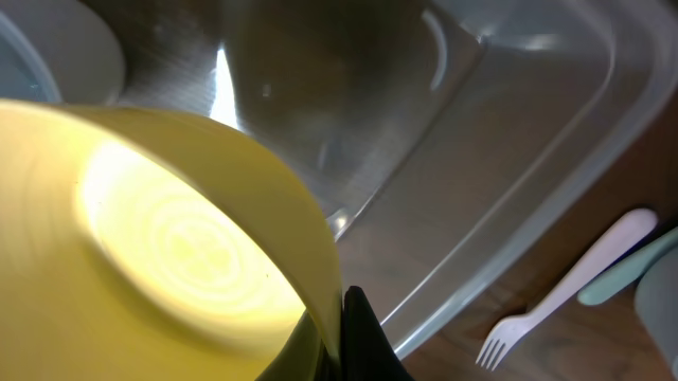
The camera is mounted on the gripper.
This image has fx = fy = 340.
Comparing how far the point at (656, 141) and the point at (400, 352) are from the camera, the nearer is the point at (656, 141).
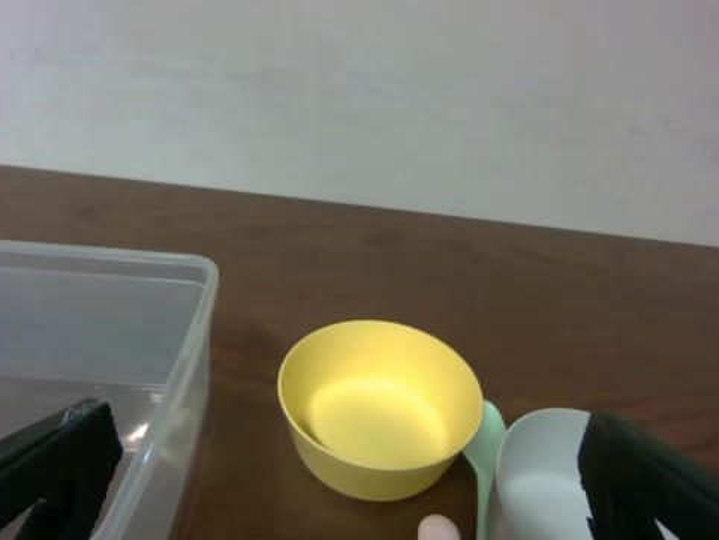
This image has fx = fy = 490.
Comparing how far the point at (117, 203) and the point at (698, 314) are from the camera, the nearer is the point at (698, 314).
